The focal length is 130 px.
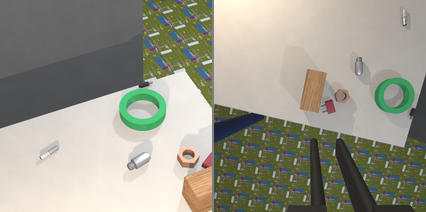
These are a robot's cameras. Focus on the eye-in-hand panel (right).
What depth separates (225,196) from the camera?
3.655 feet

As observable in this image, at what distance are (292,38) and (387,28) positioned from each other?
29.0 cm

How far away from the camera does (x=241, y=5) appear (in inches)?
14.38

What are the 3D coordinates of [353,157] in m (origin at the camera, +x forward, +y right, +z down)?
(1.172, 0.292, 0.465)

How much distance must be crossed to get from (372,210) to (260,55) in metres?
0.433

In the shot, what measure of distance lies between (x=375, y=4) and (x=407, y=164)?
4.324 ft

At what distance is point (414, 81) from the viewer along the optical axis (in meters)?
0.421

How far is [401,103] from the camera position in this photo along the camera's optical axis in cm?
42.1

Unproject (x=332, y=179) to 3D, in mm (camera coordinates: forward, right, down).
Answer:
(1174, 104, 663)

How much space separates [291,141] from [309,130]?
18.9 centimetres

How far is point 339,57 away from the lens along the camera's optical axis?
39.8cm

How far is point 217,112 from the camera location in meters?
1.053

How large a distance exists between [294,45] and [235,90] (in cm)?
23.1

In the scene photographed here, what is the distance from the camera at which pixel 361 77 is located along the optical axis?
1.339 feet

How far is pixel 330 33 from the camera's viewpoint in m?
0.391

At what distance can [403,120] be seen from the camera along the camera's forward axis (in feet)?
1.407

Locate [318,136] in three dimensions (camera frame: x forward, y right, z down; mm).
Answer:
(1135, -15, 272)
